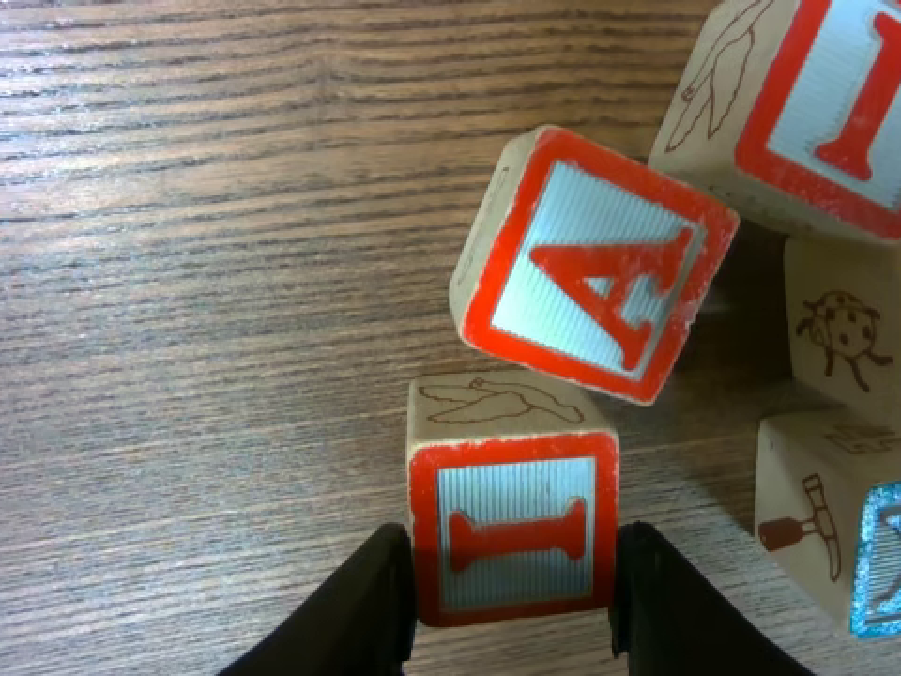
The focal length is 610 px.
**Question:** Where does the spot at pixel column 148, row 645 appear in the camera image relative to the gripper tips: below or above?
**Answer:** Below.

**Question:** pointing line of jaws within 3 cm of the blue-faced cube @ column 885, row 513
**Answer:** No.

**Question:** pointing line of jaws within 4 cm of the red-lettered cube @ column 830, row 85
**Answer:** No.

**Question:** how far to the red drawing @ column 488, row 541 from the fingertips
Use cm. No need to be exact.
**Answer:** 1 cm.

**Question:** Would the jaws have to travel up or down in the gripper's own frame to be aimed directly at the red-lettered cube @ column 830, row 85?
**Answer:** Up.

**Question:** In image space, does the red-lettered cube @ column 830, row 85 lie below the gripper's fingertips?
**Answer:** No.

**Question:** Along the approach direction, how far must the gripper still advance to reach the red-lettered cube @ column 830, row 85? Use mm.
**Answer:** 13 mm.

